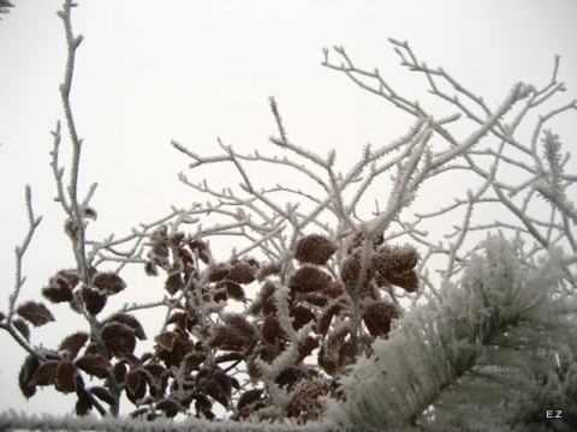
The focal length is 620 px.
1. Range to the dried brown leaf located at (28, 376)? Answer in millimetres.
743 mm.
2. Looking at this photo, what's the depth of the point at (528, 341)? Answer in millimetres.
454 mm.
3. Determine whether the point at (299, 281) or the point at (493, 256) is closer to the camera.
The point at (493, 256).
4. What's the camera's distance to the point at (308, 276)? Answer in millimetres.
692 mm.
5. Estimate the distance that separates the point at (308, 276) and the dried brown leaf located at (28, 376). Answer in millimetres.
360 mm.
